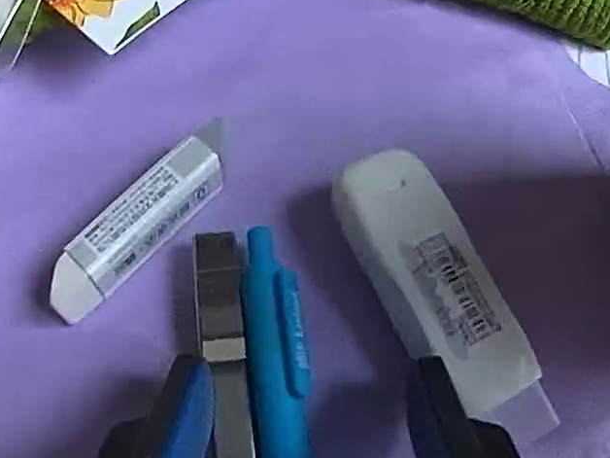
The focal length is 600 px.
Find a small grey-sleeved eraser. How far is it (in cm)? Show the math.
Position in the image: (138, 229)
Edge pixels: (117, 197), (161, 245)
Apparent size = √((161 − 117)² + (245 − 197)²) = 65 px
Actual size ≈ 1.6 cm
Distance from the camera = focal length × actual size ÷ apparent size = 600 × 1.6 ÷ 65 = 14.8 cm
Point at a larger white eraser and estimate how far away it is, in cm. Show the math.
Position in the image: (439, 288)
Edge pixels: (385, 309), (478, 256)
Apparent size = √((478 − 385)² + (309 − 256)²) = 107 px
Actual size ≈ 2.4 cm
Distance from the camera = focal length × actual size ÷ apparent size = 600 × 2.4 ÷ 107 = 13.5 cm
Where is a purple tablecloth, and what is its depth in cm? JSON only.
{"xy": [512, 93], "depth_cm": 18.1}
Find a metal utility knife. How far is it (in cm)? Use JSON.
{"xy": [230, 443], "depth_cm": 11.8}
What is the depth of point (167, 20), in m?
0.191
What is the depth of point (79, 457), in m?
0.121
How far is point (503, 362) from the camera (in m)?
0.124
